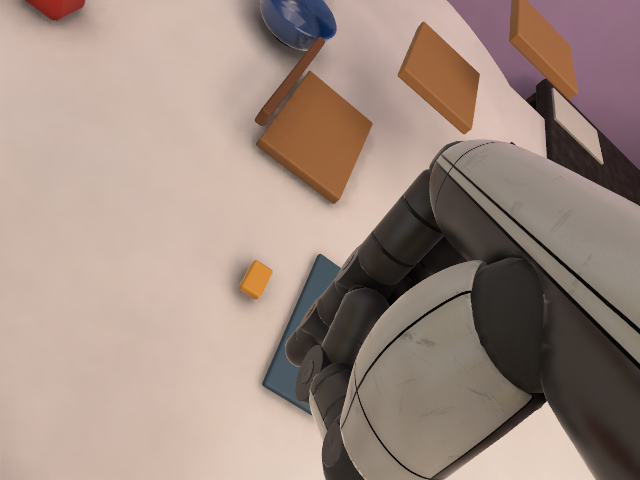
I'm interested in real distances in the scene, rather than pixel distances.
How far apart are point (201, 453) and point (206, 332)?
3.76 inches

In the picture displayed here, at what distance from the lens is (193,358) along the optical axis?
1.196 ft

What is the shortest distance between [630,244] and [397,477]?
0.261 ft

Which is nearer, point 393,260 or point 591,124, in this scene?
point 393,260

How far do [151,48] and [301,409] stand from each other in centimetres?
42.3

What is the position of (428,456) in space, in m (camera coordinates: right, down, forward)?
(0.027, 0.054, 0.108)

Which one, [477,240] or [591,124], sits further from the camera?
[591,124]

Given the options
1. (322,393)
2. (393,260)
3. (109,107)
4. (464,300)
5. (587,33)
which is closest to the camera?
(464,300)

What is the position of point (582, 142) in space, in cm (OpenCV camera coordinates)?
(78.2, -29.0, 129.5)

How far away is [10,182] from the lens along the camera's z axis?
0.348 m

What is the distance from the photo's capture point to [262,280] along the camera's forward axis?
414 mm

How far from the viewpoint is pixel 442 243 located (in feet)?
0.649

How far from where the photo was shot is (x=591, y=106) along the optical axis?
1.512m

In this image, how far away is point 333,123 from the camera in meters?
0.590

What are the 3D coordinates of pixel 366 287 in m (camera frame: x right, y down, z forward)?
(0.021, 0.021, 0.194)

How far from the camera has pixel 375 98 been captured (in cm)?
71.4

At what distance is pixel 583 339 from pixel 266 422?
0.339 meters

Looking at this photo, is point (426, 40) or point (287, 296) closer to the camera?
point (287, 296)

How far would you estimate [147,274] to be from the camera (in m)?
0.375

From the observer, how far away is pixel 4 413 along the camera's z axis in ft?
0.927

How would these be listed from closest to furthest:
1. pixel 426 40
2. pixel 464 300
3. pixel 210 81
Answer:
pixel 464 300, pixel 210 81, pixel 426 40

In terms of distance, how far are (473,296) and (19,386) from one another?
12.49 inches

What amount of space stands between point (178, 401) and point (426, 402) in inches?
11.44
